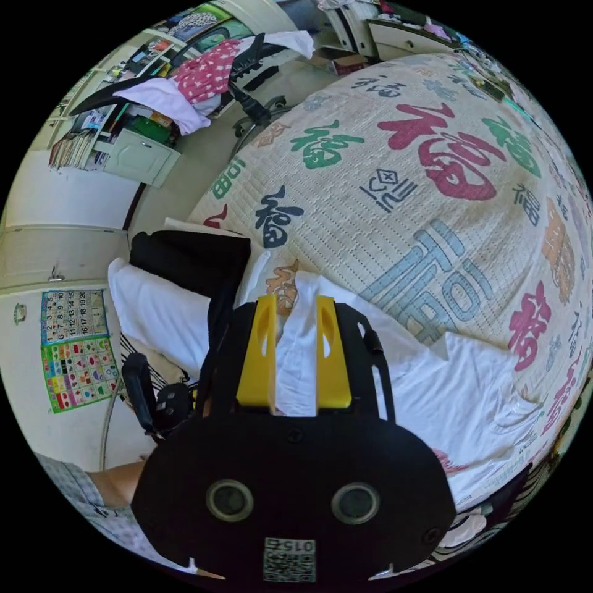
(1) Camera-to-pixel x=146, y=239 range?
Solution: 19.1 cm
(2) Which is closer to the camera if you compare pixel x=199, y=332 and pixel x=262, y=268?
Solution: pixel x=199, y=332
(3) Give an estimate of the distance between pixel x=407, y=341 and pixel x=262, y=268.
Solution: 19.0 cm
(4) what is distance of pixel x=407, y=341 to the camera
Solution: 15.8 cm
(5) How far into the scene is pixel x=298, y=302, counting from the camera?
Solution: 19.9 cm
